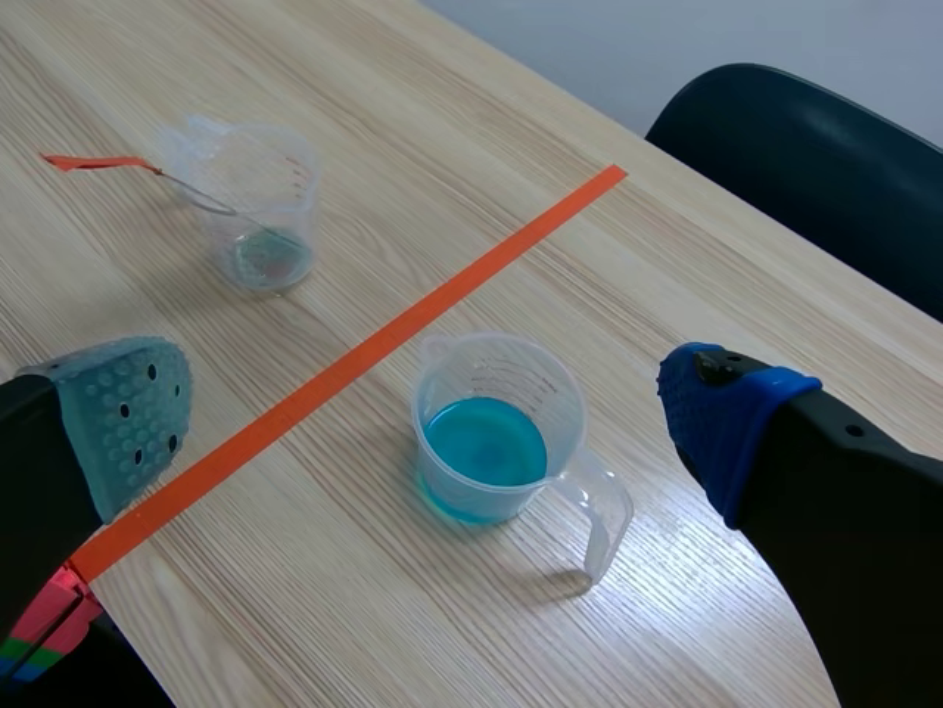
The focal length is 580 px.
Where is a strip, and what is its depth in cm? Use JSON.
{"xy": [128, 531], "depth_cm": 31.2}
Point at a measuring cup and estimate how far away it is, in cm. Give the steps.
Position in the image: (486, 365)
Edge pixels: (484, 522), (560, 362)
Apparent size = √((560 − 484)² + (522 − 362)²) = 177 px
Physical size ≈ 9.9 cm
Distance = focal length × physical size ÷ apparent size = 580 × 9.9 ÷ 177 = 32.4 cm
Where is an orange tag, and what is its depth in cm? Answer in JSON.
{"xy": [67, 162], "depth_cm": 47.0}
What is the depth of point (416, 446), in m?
0.37
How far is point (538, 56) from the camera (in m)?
1.04
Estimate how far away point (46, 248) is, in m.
0.42
